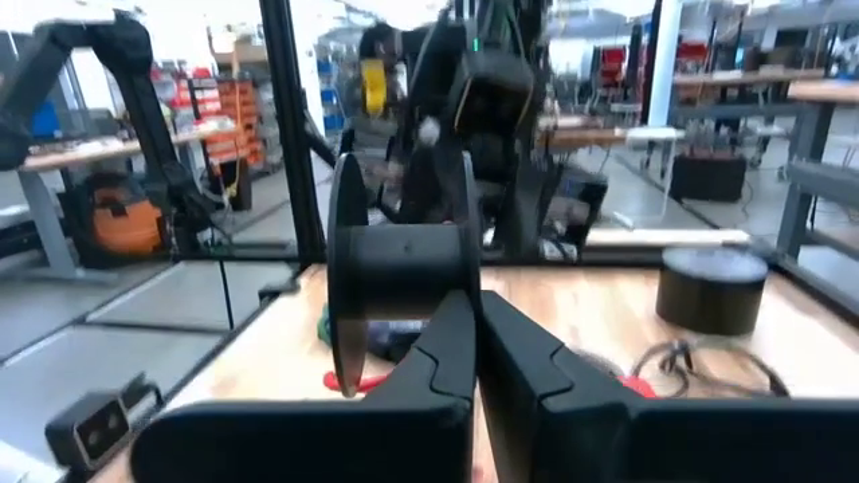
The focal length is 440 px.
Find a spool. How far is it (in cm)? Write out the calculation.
Location: (397, 263)
Opposite edges: (328, 275), (478, 275)
Size in pixels = 478 - 328 = 150 px
Real size ≈ 3.7 cm
Distance from the camera = focal length · real size / size in pixels = 440 · 3.7 / 150 = 10.9 cm
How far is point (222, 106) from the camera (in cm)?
429.1
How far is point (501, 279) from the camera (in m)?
0.67
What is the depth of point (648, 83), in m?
3.12
